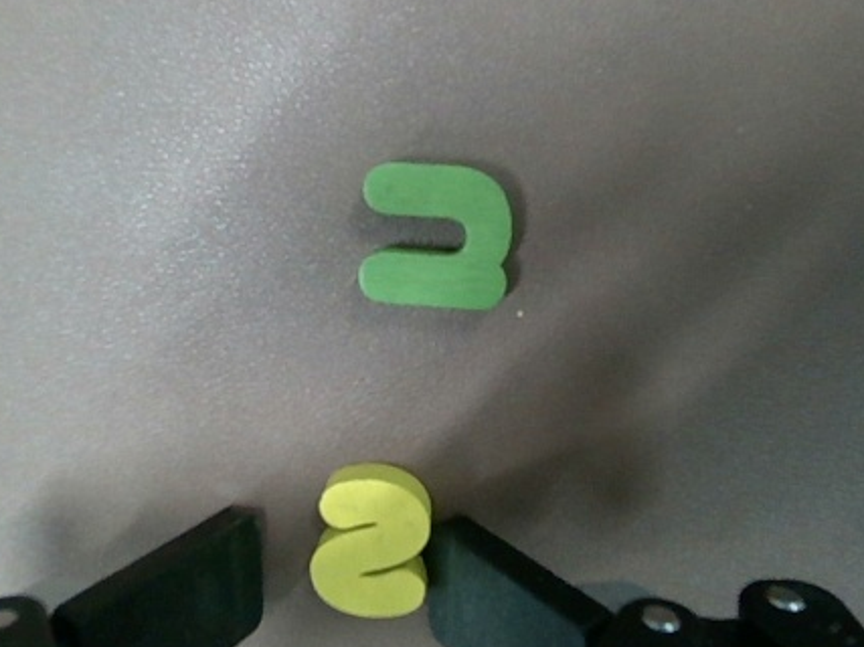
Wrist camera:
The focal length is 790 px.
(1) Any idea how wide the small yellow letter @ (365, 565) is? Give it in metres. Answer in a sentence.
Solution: The real-world width of the small yellow letter @ (365, 565) is close to 0.018 m.
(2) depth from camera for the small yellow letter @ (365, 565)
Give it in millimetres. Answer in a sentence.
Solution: Measured from the camera, the small yellow letter @ (365, 565) is 132 mm away.
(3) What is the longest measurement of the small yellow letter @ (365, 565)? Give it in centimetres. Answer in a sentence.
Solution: The object referred to as the small yellow letter @ (365, 565) is roughly 2.7 cm long.
